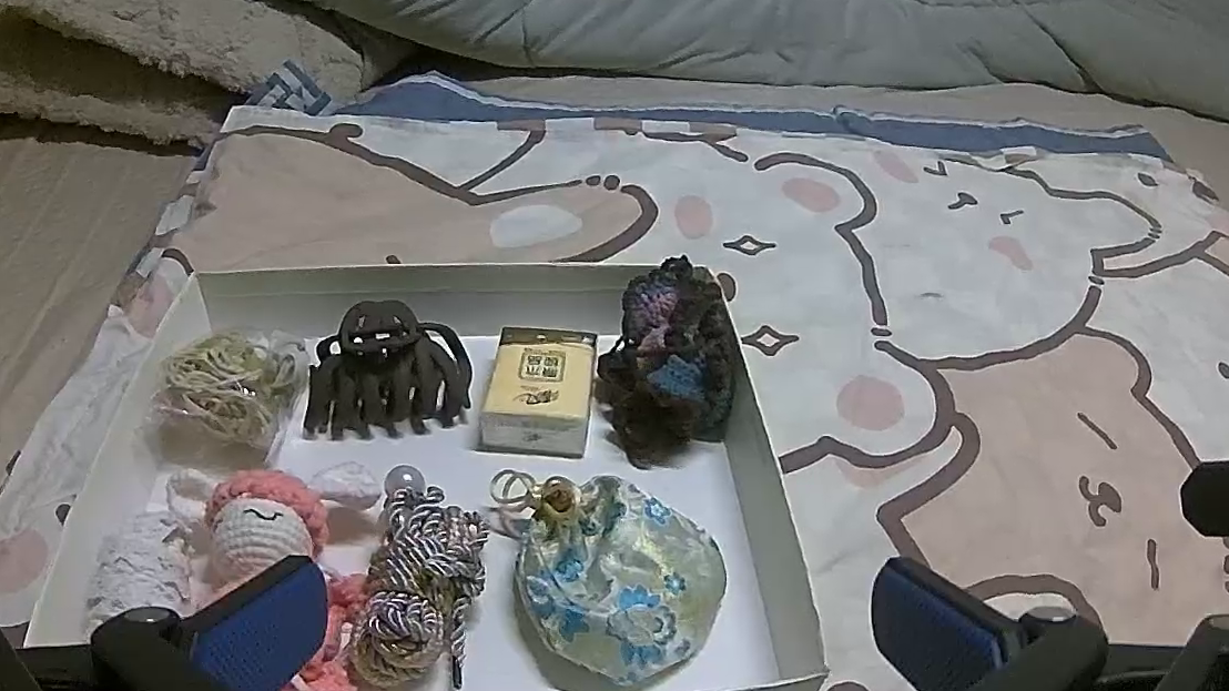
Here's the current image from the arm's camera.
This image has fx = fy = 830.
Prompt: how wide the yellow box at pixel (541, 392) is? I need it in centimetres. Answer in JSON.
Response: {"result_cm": 5.4}

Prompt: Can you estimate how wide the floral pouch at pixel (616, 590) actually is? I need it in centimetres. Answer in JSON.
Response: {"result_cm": 9.0}

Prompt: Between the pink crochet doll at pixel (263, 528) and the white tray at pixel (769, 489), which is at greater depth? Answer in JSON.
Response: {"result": "white tray"}

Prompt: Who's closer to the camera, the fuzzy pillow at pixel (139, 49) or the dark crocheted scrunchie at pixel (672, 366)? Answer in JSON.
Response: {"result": "dark crocheted scrunchie"}

